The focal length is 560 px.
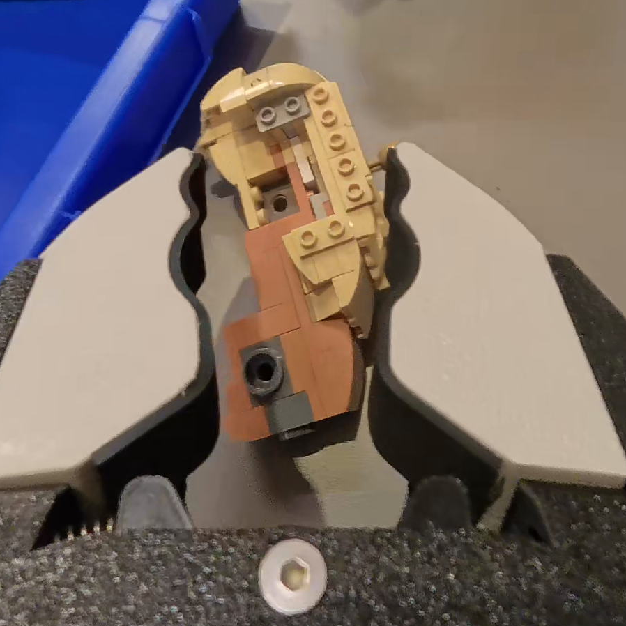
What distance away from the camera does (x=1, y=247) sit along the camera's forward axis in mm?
145

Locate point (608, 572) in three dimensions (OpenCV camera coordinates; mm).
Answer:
(28, 23, 61)

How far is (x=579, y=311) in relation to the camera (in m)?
0.085

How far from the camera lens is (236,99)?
0.159 m

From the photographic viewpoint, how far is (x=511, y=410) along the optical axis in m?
0.073

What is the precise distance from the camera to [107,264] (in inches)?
3.54

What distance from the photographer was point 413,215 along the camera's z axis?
101 millimetres

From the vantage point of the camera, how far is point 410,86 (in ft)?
0.669

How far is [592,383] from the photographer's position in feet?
0.248

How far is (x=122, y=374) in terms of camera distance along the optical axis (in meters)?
0.076

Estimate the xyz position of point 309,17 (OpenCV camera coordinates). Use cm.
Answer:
(-0.1, -12.8, 21.9)

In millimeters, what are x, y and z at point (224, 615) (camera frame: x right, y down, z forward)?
(-8, 24, 54)
